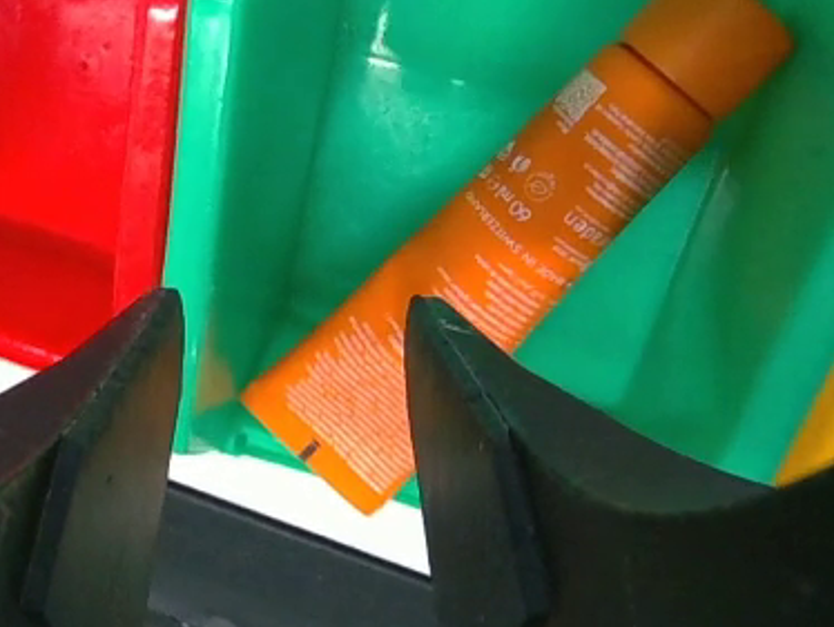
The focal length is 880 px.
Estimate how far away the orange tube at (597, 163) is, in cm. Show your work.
Physical size: about 15.0 cm
Endpoints: (304, 458), (759, 2)
Size in the image = sqrt((759 - 304)^2 + (458 - 2)^2) = 644 px
Depth = focal length * physical size / size in the image = 880 * 15.0 / 644 = 20.5 cm
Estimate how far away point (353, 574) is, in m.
0.305
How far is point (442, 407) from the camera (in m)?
0.108
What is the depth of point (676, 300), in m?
0.223
